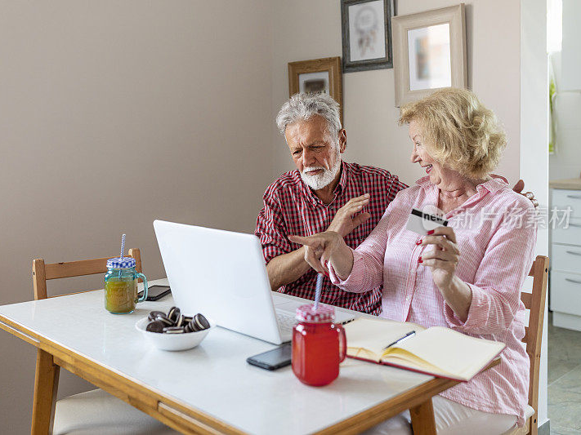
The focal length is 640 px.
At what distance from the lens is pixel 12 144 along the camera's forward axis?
228cm

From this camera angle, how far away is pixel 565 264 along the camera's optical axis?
3905 millimetres

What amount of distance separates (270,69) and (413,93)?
885mm

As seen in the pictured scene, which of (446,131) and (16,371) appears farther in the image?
(16,371)

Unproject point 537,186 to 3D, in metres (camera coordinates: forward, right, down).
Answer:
(2.37, 0.90, -0.11)

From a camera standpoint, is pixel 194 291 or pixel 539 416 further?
pixel 539 416

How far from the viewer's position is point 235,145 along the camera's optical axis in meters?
3.03

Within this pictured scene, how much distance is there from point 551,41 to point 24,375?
12.9 ft

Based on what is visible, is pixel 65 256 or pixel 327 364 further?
pixel 65 256

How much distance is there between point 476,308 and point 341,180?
2.66 ft

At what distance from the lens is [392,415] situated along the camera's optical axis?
3.53 ft

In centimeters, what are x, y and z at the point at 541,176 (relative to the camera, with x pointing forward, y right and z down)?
(239, 92, -15)

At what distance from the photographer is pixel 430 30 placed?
8.06 ft

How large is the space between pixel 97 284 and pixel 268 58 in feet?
4.51

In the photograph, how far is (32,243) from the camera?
7.72ft

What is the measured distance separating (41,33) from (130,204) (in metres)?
0.74

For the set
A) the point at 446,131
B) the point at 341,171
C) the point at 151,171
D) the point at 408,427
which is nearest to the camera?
the point at 408,427

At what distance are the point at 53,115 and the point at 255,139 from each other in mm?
1027

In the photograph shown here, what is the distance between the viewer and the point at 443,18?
2.39m

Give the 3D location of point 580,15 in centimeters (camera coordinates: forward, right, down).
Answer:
(383, 171, -120)

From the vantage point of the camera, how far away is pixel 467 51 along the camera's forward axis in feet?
7.76

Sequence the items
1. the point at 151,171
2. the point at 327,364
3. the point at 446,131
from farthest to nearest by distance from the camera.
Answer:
the point at 151,171
the point at 446,131
the point at 327,364

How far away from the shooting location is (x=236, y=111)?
3.02m
